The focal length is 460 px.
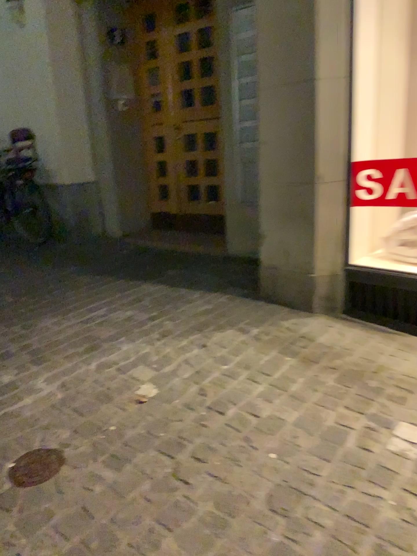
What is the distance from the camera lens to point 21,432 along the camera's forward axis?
1.79 metres

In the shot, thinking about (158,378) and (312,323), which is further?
(312,323)

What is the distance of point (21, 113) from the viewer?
14.5 ft

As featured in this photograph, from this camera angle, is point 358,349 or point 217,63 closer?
point 358,349

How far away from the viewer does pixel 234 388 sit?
2023 millimetres

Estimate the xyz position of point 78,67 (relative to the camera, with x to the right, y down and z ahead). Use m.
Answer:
(-1.18, -1.87, 4.18)

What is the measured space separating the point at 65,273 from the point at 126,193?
131 centimetres

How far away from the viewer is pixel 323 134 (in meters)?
2.51

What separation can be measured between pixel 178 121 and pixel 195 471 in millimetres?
3419

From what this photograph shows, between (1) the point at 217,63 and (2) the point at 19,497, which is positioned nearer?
(2) the point at 19,497

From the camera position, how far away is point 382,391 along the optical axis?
1.97 metres

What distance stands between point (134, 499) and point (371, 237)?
200cm

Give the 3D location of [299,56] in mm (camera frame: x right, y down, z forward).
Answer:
(488, -1140, 2422)

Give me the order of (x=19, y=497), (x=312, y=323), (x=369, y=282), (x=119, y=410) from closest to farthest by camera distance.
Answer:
(x=19, y=497), (x=119, y=410), (x=312, y=323), (x=369, y=282)

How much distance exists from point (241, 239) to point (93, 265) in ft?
4.19

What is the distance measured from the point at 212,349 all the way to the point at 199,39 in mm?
2870

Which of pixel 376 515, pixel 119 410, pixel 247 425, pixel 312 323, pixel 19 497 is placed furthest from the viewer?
pixel 312 323

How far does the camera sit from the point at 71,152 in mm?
4324

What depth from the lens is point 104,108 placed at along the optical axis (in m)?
4.31

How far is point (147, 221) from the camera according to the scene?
4820mm

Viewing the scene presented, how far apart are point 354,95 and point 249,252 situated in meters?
1.38

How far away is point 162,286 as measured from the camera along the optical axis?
326cm

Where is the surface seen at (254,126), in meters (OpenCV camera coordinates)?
(0.32, -1.01, 3.17)
